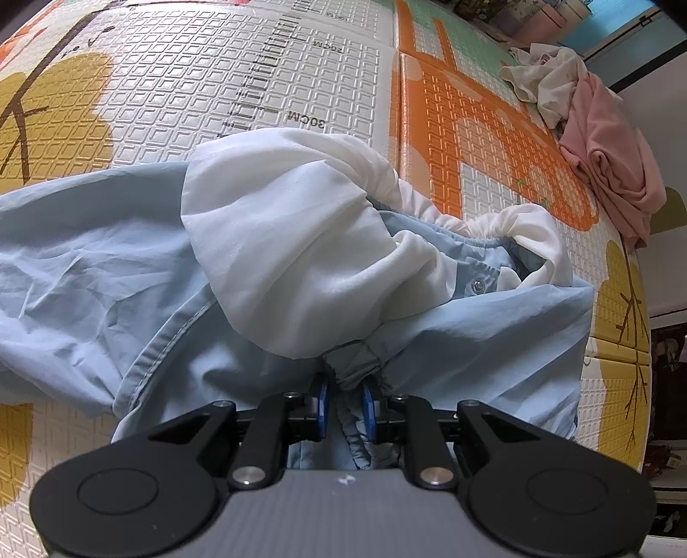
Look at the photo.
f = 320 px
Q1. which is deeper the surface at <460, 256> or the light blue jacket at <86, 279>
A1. surface at <460, 256>

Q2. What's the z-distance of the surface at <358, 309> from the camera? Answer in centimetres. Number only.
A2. 12.8

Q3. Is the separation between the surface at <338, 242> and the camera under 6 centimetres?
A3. No.

